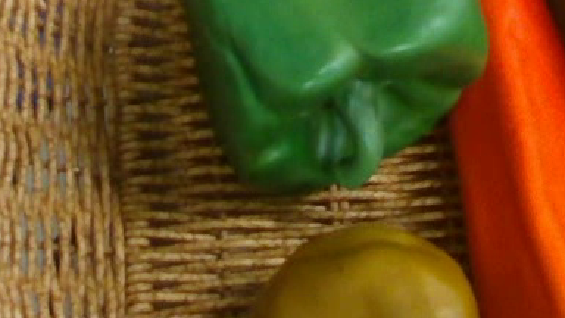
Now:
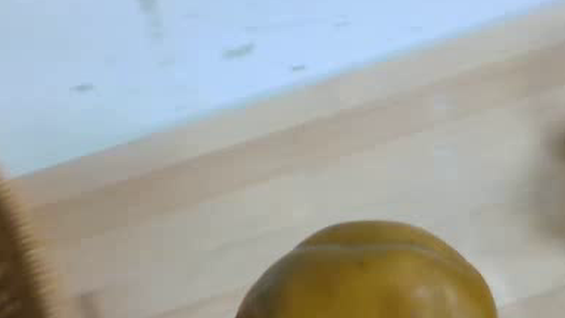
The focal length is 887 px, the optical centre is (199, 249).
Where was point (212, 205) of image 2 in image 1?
out of view
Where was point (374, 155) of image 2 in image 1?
out of view
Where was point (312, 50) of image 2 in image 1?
out of view
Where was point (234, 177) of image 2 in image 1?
out of view
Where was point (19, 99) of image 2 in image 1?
out of view
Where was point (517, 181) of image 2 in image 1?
out of view
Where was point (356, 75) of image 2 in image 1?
out of view
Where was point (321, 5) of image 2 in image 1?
out of view
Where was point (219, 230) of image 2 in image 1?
out of view
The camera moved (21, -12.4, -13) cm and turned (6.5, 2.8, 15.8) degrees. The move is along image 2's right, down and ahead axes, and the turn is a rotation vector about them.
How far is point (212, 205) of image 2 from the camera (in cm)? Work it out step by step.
Same point in image 1: out of view, so can't triangulate
Depth by eye ≈ 43.7 cm
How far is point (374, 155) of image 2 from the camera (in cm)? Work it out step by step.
Same point in image 1: out of view, so can't triangulate
Depth by eye ≈ 44.3 cm
